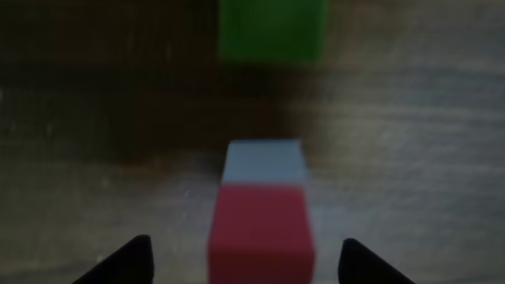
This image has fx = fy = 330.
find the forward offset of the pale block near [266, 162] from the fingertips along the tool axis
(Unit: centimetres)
About 2.4 centimetres along the axis.
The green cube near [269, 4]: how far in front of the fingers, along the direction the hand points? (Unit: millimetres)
That'd be 15 millimetres.
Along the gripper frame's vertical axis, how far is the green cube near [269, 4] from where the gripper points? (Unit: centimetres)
You'd move 6.8 centimetres up.
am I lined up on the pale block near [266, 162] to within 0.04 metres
yes
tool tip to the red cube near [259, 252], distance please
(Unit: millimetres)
22 millimetres from the fingertips.
